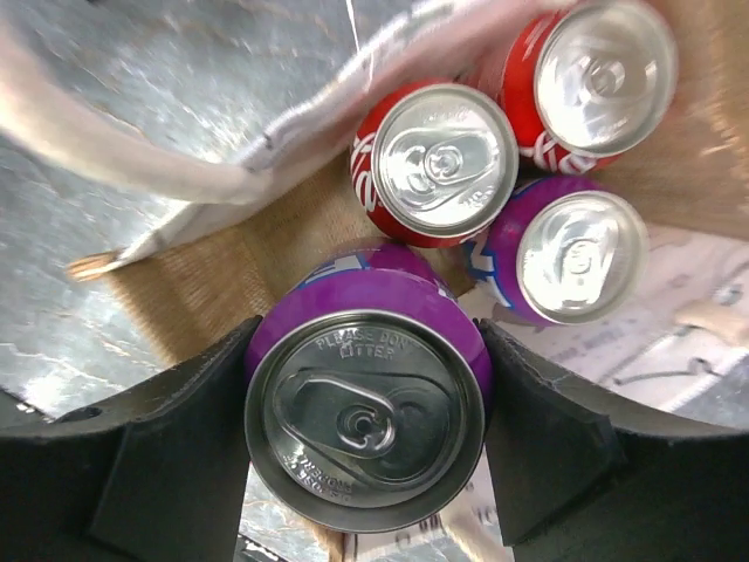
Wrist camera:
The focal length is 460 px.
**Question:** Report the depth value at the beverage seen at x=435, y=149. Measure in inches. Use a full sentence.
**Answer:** Along the camera's viewing axis, the beverage seen at x=435, y=149 is 6.5 inches out.

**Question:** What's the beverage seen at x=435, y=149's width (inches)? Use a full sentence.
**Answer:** The beverage seen at x=435, y=149 has a width of 2.4 inches.

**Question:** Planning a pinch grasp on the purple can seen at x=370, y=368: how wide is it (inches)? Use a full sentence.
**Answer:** The width of the purple can seen at x=370, y=368 is 2.4 inches.

